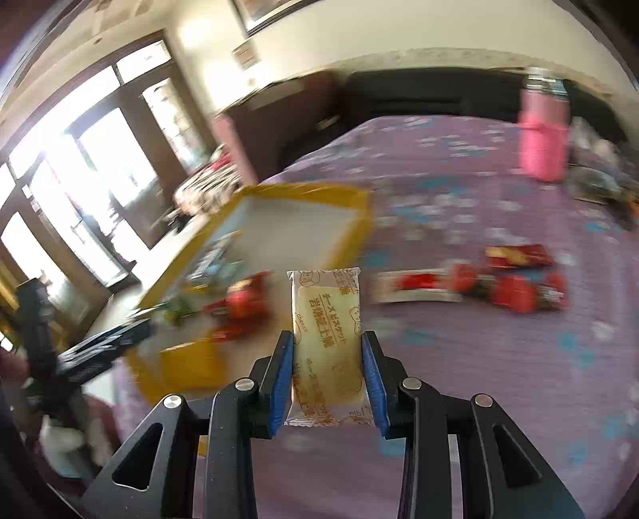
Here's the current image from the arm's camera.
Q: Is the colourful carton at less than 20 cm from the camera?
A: I don't see any colourful carton in this image.
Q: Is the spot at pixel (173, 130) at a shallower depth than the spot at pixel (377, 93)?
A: Nope.
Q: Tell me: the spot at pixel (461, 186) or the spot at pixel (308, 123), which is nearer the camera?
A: The spot at pixel (461, 186) is the nearer one.
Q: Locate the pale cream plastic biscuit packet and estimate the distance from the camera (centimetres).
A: (326, 343), 10.3 cm
